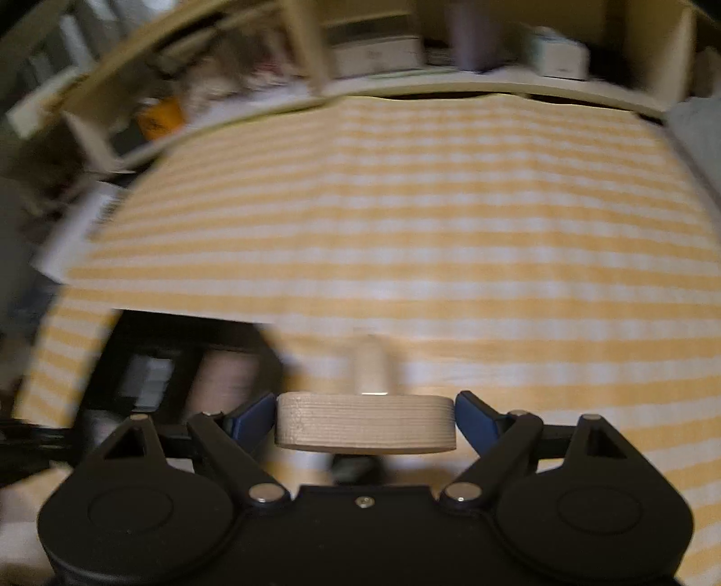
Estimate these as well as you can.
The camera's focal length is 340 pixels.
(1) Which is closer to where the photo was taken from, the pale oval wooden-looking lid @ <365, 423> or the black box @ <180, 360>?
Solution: I'd say the pale oval wooden-looking lid.
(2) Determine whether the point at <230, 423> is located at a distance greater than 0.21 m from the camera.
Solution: no
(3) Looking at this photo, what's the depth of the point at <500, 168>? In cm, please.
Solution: 36.0 cm, roughly.
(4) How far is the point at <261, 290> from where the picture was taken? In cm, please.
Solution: Around 34.5 cm.
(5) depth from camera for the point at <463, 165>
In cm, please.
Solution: About 37.9 cm from the camera.
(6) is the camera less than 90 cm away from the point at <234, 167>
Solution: yes
